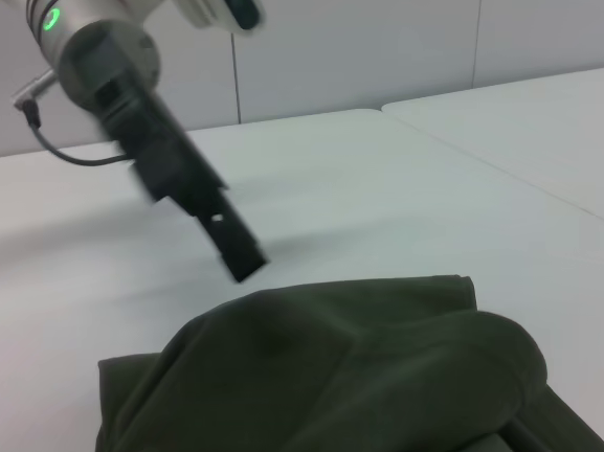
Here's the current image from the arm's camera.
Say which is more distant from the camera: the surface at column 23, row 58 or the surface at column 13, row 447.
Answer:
the surface at column 23, row 58
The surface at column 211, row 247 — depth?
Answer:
about 22.3 inches
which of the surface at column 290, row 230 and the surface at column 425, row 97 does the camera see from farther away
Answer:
the surface at column 425, row 97
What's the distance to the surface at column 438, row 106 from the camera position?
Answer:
about 37.6 inches
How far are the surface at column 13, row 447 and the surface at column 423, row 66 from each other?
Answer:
about 32.0 inches
